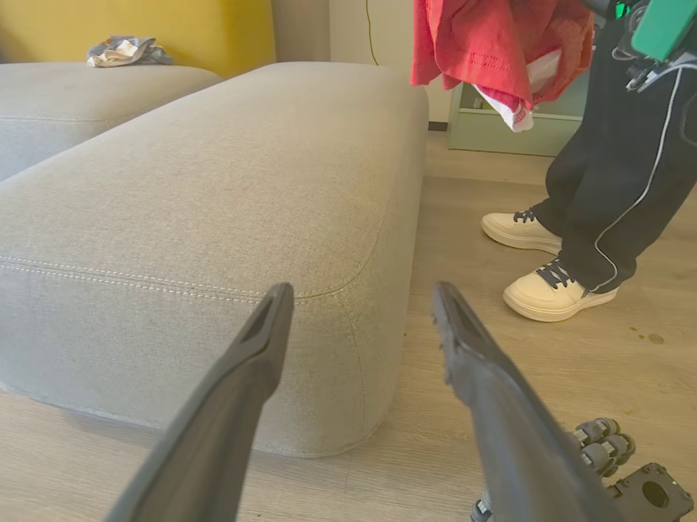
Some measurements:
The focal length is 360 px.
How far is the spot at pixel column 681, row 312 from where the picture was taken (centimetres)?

76.4cm

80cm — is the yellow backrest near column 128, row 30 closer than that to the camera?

No

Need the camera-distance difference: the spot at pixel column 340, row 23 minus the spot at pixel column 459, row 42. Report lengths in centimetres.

114.0cm

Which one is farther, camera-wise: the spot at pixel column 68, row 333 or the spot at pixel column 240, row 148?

The spot at pixel column 240, row 148

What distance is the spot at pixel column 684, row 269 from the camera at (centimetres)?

88.5cm

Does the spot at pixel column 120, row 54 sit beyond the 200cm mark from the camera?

No

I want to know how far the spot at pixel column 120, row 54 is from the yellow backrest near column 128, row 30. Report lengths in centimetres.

20.4cm

